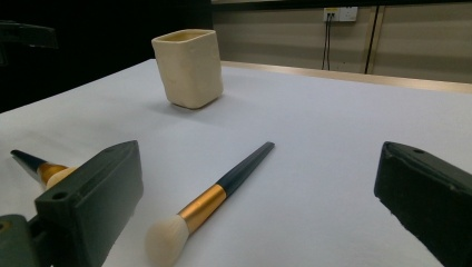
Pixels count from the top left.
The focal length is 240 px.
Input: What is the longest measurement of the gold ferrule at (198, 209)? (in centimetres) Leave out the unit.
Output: 4.3
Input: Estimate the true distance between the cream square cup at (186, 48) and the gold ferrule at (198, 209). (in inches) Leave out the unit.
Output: 9.1
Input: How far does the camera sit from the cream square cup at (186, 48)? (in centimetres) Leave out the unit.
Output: 33.7
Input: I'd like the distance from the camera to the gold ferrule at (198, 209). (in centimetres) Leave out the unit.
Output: 20.0
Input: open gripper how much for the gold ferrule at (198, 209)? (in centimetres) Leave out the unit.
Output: 1.8
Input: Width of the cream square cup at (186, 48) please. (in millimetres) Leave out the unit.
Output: 95
